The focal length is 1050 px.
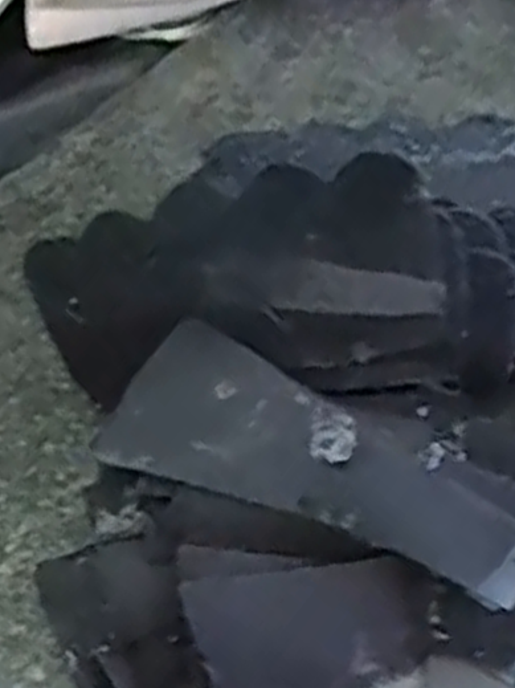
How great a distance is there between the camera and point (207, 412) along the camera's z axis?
24.9 centimetres

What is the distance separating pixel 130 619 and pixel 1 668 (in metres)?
0.040

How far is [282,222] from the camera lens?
25.9cm

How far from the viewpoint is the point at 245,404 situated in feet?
0.822

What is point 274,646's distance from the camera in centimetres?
24.8

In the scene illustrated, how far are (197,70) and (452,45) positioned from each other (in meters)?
0.092

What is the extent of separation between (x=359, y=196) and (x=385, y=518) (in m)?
0.076

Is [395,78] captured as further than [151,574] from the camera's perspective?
Yes

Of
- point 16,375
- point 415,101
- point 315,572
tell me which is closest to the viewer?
point 315,572

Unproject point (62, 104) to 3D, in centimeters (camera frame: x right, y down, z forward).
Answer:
(-7.3, -8.9, 40.3)

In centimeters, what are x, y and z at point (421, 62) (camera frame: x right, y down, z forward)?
(5.8, -9.9, 38.1)

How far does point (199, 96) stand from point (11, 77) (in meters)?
0.080

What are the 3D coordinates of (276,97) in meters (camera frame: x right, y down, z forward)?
(0.007, -0.086, 0.379)

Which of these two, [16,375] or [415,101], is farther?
[415,101]

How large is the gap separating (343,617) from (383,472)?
0.121ft

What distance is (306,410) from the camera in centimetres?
25.1

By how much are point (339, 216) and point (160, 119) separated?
138 mm

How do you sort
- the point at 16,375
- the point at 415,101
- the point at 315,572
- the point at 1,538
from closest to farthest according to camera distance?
the point at 315,572, the point at 1,538, the point at 16,375, the point at 415,101

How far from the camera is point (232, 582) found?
0.245 metres

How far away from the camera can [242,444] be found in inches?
9.69

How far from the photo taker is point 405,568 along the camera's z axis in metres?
0.246

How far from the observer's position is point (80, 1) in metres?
0.391
